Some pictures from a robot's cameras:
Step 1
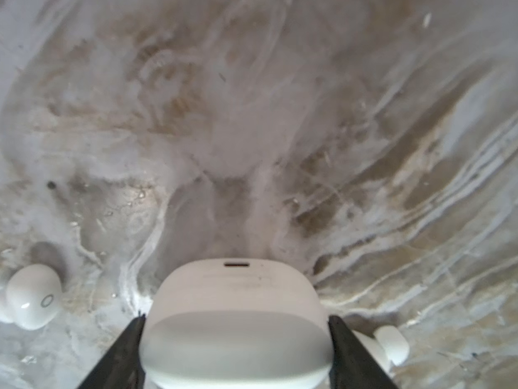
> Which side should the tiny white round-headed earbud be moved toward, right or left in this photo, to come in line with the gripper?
right
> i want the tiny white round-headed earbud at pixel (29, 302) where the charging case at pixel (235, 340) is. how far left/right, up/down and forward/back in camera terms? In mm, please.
67 right, 5 down, 11 back
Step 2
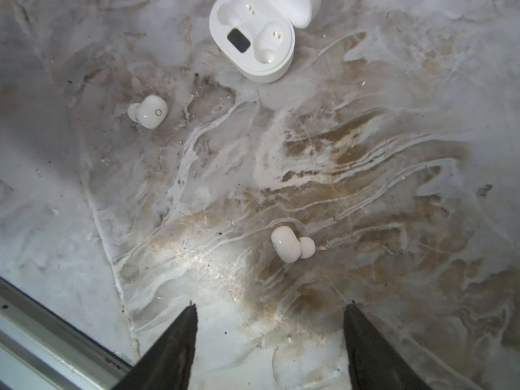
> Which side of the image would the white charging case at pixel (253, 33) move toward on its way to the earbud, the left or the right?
left
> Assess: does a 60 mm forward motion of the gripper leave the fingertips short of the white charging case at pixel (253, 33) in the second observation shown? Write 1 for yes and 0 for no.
1
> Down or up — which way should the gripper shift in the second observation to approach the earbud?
up
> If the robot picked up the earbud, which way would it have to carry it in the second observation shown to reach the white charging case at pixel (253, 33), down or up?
up
